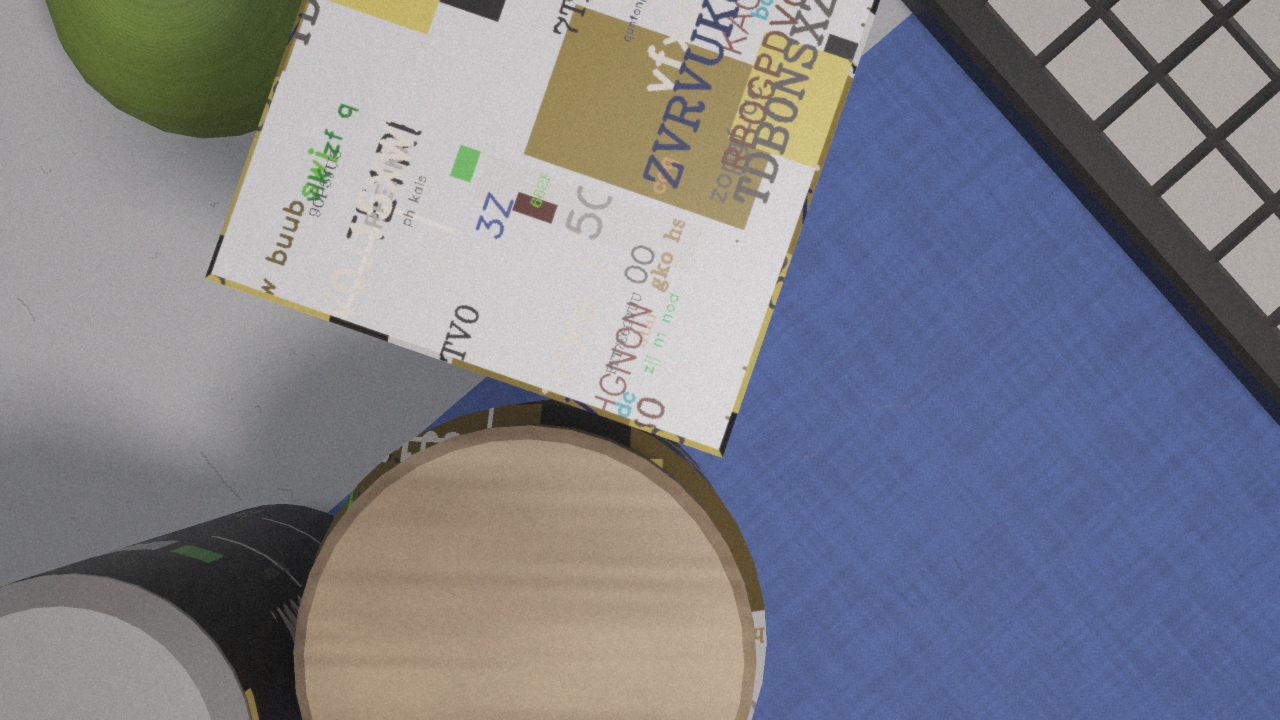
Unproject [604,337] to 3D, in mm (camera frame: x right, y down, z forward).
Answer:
(-4, -3, 176)

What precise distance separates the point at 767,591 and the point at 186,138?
0.556ft

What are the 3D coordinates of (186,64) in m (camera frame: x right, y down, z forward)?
(-0.089, -0.058, 0.294)

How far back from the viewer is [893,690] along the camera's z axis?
0.34m

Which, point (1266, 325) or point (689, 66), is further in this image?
point (1266, 325)

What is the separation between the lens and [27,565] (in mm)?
344

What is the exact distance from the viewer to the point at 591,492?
222mm

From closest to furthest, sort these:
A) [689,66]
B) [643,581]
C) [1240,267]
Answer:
[689,66] < [643,581] < [1240,267]

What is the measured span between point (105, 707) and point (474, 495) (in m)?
0.06

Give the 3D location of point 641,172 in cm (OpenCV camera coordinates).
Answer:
(0.0, -2.2, 17.7)

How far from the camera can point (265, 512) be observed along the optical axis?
0.32 meters

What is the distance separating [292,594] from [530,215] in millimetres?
113

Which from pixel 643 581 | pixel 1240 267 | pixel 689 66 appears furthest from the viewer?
pixel 1240 267

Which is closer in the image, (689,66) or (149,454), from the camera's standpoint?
(689,66)

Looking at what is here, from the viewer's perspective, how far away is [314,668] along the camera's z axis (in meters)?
0.22

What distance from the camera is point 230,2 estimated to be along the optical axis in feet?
0.95

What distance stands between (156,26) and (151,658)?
0.14 m

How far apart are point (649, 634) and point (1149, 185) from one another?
17.2 centimetres

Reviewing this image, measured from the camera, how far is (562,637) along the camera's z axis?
0.22 meters

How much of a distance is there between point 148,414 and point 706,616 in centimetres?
17.5

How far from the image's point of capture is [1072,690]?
34.2 cm

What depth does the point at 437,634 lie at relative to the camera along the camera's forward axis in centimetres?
22.2
